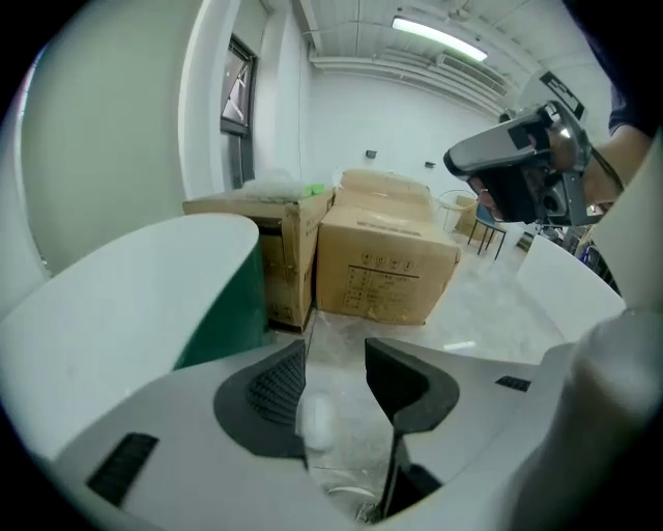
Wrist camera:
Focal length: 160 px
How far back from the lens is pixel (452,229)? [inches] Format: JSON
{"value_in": 85.2}
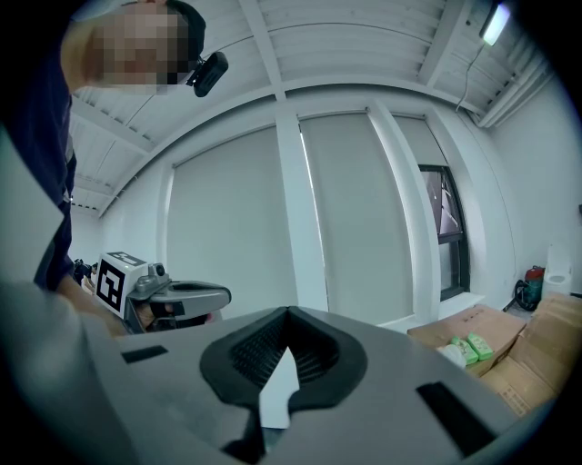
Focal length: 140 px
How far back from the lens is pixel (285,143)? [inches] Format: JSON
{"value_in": 40.0}
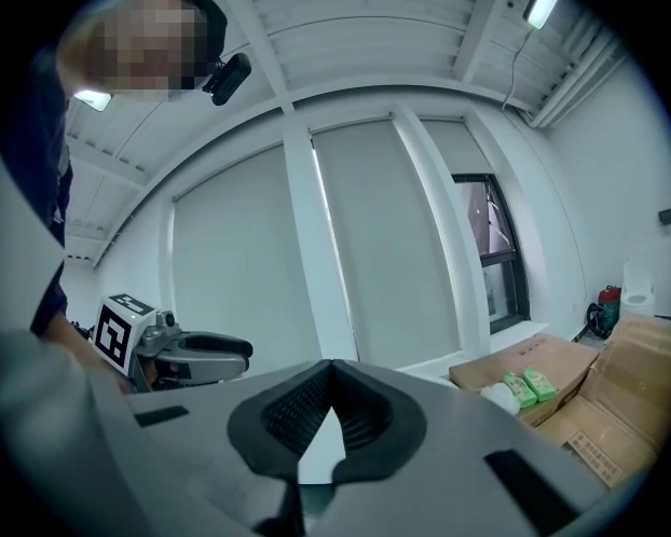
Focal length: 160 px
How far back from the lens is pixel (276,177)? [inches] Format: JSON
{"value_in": 47.0}
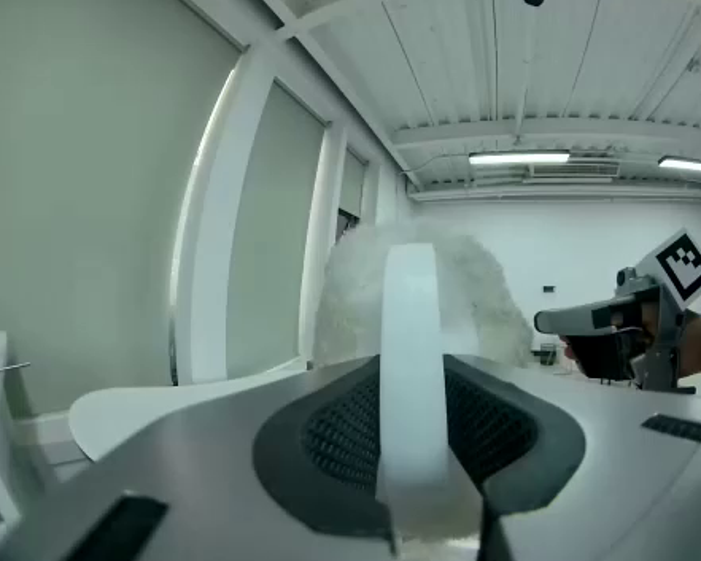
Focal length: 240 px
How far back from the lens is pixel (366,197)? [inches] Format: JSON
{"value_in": 105.1}
